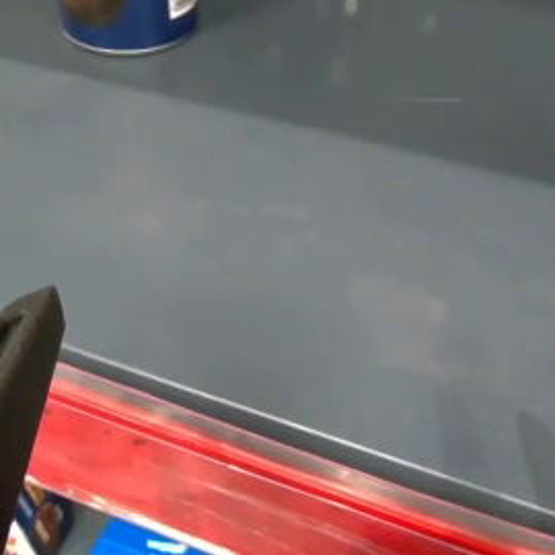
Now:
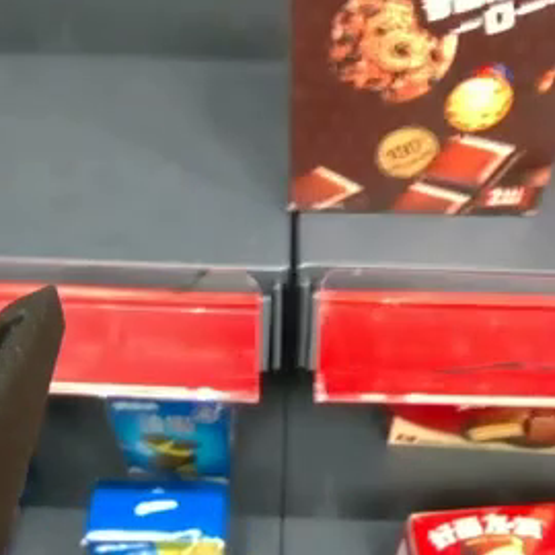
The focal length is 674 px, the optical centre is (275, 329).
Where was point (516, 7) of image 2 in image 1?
out of view
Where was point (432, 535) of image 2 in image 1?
out of view
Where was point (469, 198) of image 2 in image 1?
out of view
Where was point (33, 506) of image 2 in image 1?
out of view
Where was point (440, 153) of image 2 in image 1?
out of view
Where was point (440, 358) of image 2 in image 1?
out of view
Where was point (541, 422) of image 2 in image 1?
out of view
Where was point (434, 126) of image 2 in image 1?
out of view
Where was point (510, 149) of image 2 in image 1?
out of view
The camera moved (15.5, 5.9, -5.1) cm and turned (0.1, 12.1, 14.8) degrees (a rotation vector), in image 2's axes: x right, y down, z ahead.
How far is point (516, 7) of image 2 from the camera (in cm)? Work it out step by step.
In image 1: out of view, so can't triangulate
Depth ≈ 18.8 cm
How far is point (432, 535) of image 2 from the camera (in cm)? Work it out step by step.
In image 1: out of view, so can't triangulate
Depth ≈ 46.5 cm
